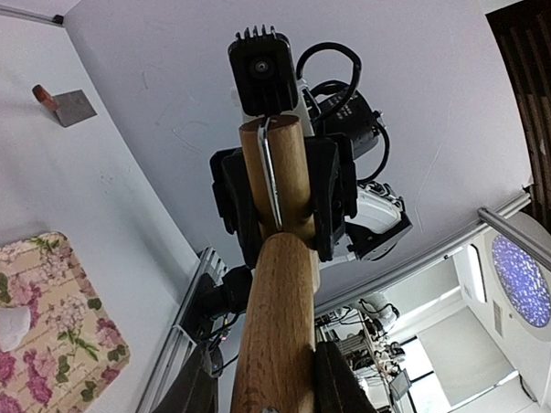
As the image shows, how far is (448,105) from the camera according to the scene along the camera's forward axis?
0.656 m

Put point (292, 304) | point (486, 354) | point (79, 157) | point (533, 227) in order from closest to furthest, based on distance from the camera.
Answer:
point (292, 304), point (79, 157), point (533, 227), point (486, 354)

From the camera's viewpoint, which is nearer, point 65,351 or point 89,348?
point 65,351

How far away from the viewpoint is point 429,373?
3.891 meters

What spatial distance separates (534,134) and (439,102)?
266.5 cm

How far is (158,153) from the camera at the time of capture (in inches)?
28.07

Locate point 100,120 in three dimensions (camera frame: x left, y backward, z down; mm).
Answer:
(390, -599, -191)

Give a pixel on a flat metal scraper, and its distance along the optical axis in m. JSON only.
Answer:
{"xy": [64, 104], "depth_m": 0.490}

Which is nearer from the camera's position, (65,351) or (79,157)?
(65,351)

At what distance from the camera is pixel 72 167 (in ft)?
1.511

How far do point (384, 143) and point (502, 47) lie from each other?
283.3 cm

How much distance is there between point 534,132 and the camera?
2.229 metres

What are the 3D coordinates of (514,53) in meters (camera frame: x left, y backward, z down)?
(-2.276, -2.087, -1.420)

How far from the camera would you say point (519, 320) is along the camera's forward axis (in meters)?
2.833

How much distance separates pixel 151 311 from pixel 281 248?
0.457 meters

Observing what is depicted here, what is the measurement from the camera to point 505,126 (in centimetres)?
66.2

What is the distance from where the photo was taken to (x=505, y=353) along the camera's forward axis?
3.319 meters

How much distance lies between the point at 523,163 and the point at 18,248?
1119mm
